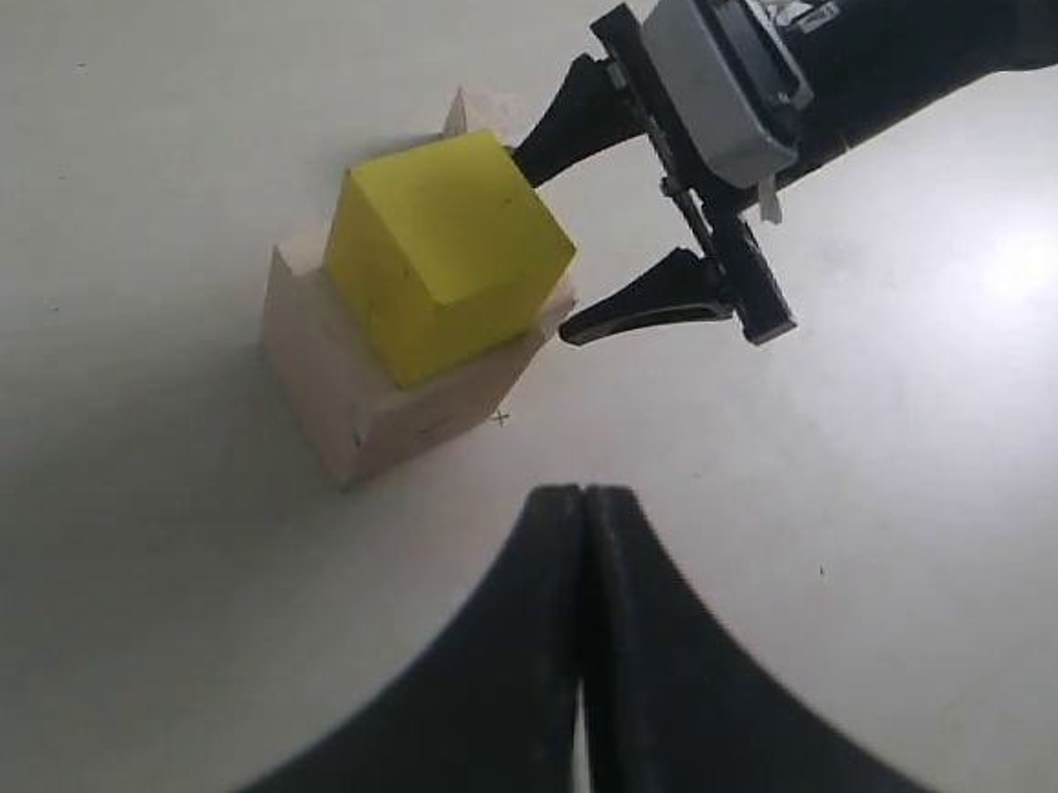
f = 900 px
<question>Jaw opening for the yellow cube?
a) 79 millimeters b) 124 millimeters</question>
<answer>a)</answer>
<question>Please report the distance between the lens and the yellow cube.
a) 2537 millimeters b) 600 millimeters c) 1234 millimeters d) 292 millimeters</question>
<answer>d)</answer>
